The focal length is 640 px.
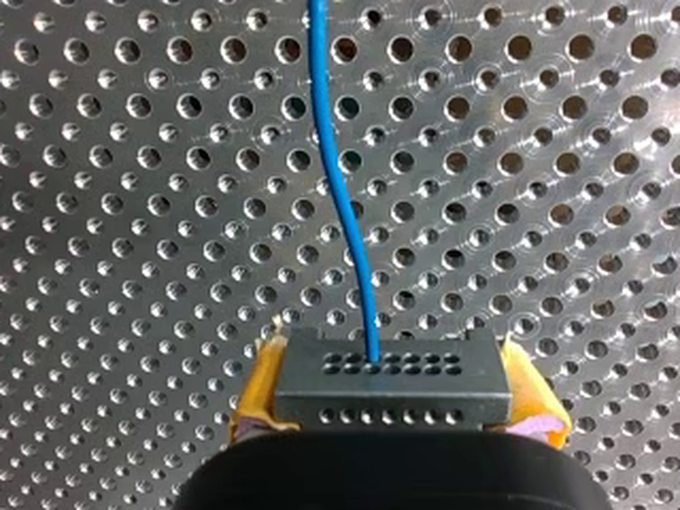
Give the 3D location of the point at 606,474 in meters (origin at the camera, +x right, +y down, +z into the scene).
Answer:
(0.125, 0.103, 0.292)

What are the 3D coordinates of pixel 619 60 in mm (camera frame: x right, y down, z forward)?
(94, -65, 212)

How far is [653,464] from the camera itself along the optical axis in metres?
0.282

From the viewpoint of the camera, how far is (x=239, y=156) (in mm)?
253

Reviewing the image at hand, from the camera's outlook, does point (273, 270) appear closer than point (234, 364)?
Yes

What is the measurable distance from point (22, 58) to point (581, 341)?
0.245m

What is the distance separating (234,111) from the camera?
246 millimetres

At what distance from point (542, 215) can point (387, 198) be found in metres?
0.060

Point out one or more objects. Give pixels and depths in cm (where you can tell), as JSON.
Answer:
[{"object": "connector", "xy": [394, 377]}, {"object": "blue cable", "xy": [345, 192]}, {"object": "tabletop", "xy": [619, 213], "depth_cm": 23.9}]

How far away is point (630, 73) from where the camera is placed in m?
0.213

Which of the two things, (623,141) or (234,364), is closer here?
(623,141)

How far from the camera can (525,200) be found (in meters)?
0.239

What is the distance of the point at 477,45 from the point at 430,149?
40mm

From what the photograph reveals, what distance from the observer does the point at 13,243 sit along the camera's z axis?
29.0 centimetres

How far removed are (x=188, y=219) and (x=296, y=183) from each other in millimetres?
50

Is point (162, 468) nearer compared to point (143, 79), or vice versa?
point (143, 79)

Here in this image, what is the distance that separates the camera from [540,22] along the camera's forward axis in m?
0.211

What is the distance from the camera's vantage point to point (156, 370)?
1.016 feet
